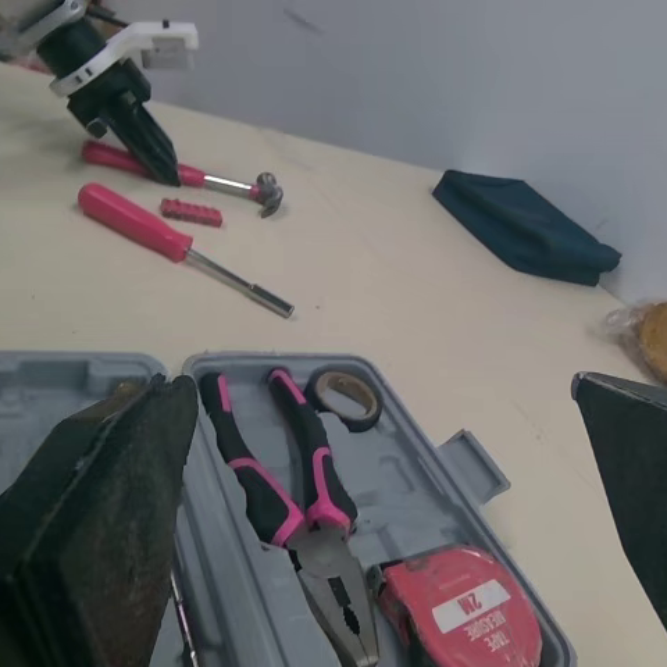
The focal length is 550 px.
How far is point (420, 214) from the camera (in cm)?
70.1
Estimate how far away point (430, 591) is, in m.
0.217
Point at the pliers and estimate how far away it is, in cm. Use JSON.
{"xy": [314, 531], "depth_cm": 22.7}
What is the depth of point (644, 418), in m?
0.077
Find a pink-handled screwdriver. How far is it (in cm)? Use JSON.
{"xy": [102, 204], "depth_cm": 37.7}
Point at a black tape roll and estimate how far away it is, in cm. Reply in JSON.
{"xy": [345, 381], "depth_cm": 32.2}
